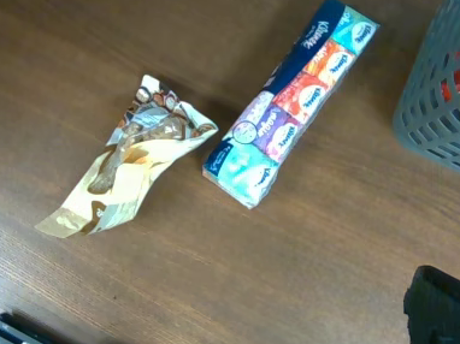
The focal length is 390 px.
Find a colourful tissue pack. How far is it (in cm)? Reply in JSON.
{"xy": [243, 162], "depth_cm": 41.9}
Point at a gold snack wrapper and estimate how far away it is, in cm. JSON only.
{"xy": [164, 129], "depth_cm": 43.2}
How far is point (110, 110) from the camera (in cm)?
49.0
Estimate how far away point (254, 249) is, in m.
0.460
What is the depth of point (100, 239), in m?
0.456
